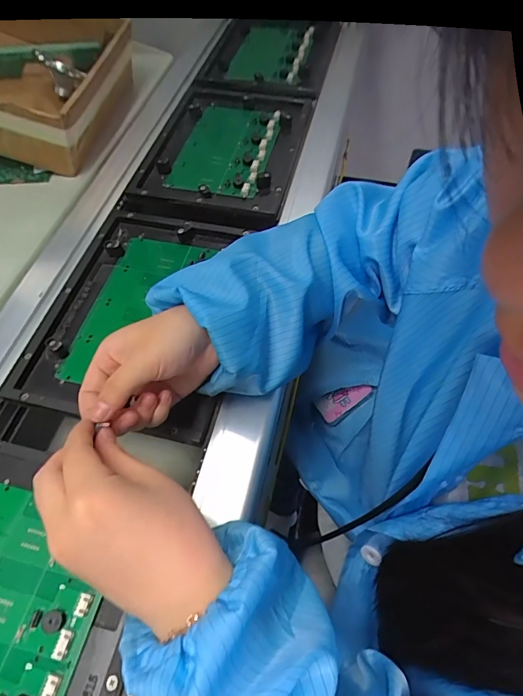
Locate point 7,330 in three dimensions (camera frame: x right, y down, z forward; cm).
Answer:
(-25.3, -1.7, 40.4)

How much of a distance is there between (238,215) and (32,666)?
438 mm

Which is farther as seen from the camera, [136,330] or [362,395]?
[362,395]

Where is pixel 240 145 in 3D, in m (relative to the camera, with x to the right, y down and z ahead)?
(-0.029, -0.272, 0.543)

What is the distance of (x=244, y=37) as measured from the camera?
75.2 centimetres

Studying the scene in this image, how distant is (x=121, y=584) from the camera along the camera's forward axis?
0.642 feet

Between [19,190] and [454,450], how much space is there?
565 mm

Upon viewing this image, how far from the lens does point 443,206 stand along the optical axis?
0.291m

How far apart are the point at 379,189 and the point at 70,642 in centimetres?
43.9

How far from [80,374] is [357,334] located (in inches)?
15.02

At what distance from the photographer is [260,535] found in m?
0.222

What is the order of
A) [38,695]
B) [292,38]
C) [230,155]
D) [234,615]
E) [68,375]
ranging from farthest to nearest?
[292,38] > [230,155] > [68,375] > [38,695] > [234,615]

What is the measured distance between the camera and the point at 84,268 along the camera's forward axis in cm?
44.0

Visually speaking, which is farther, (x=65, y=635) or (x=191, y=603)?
(x=65, y=635)

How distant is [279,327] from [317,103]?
0.440m

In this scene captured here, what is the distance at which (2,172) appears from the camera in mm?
521

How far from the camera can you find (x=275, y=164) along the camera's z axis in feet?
1.719

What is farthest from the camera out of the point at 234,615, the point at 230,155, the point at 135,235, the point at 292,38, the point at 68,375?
the point at 292,38

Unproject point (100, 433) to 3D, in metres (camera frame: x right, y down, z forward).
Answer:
(-0.100, 0.054, 0.253)

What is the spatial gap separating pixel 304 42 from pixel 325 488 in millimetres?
717

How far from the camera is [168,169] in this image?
525mm

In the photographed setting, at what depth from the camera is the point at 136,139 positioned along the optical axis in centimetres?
56.0

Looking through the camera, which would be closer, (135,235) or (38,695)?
(38,695)
